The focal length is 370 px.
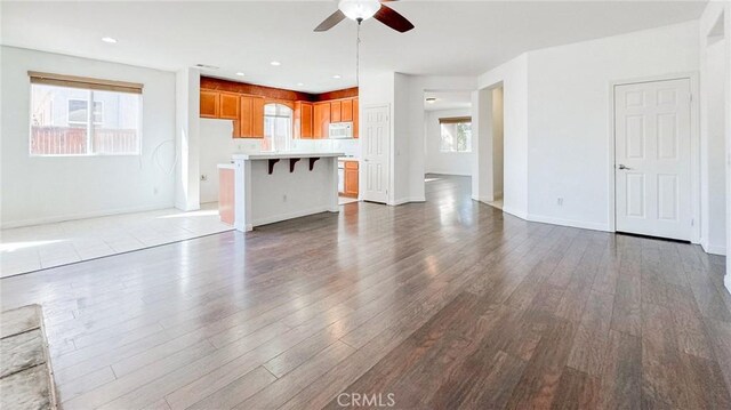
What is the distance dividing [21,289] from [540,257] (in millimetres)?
4540

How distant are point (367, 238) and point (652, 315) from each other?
290cm

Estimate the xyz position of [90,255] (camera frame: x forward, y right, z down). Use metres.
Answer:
(3.83, -2.85, 0.52)

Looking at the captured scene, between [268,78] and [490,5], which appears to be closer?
[490,5]

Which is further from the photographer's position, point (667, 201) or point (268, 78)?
point (268, 78)

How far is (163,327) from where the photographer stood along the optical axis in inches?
89.4

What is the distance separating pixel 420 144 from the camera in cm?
752

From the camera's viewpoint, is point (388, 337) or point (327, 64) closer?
point (388, 337)

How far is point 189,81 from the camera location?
21.3 feet

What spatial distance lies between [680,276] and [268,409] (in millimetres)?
3495

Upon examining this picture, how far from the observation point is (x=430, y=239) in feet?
14.8

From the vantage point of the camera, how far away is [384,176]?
24.3 ft

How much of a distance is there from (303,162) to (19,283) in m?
3.80

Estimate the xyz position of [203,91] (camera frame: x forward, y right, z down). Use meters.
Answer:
(7.38, -3.23, -2.26)

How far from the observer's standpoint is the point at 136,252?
3.94 metres

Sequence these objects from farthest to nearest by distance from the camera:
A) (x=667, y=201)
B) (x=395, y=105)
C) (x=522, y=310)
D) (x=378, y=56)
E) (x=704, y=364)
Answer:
(x=395, y=105) → (x=378, y=56) → (x=667, y=201) → (x=522, y=310) → (x=704, y=364)

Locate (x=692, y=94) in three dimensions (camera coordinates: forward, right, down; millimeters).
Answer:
(4188, 3712, -1257)

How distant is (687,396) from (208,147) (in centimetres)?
788

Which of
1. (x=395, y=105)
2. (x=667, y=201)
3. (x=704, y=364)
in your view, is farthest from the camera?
(x=395, y=105)

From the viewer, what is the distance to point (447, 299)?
2668 mm

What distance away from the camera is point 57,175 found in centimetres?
571

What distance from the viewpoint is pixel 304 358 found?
192 cm

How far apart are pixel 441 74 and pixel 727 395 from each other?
650cm
